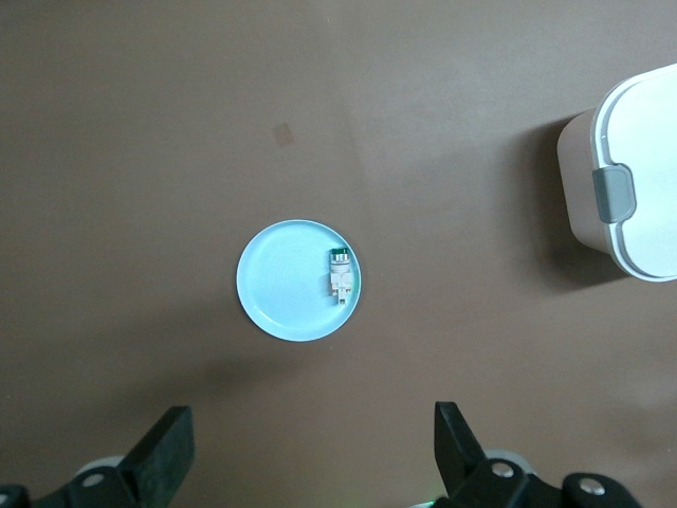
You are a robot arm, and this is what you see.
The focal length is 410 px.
Query: How much distance separates the camera from pixel (231, 46)?
Options: 57 cm | 21 cm | 35 cm | 95 cm
Result: 57 cm
Query: what's the real distance pixel (111, 110) to pixel (463, 186)
Options: 24 cm | 17 cm | 36 cm | 52 cm
Result: 52 cm
Query: In this picture, how far from the camera is pixel (646, 66)?
Options: 58 cm | 15 cm | 114 cm | 30 cm
Result: 58 cm
Query: I want to know how far pixel (646, 66) is from pixel (231, 46).
Options: 109 cm | 59 cm | 200 cm | 368 cm
Result: 59 cm
